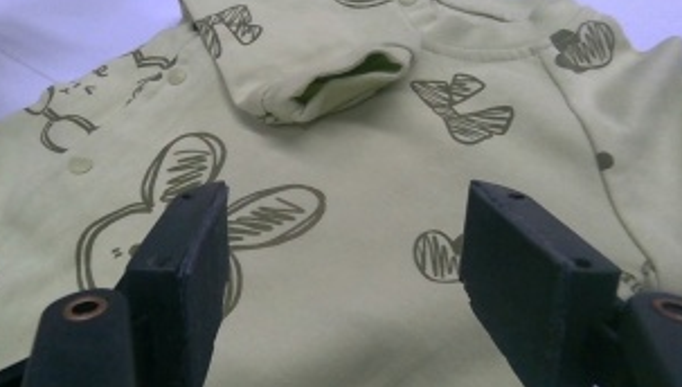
Need the closer of the point at x=28, y=214 and the point at x=95, y=82 to the camera. -> The point at x=28, y=214 is in front.
Camera distance of the point at x=487, y=286 in m? -> Close to 0.095 meters.
What's the camera's distance to the point at x=545, y=100 in m? -> About 0.205 meters.
Which is at a greater distance from the camera, the point at x=635, y=282 or the point at x=302, y=82? -> The point at x=302, y=82 is more distant.
What's the range from the camera to the point at x=507, y=149 in m? -> I'd estimate 0.193 meters.
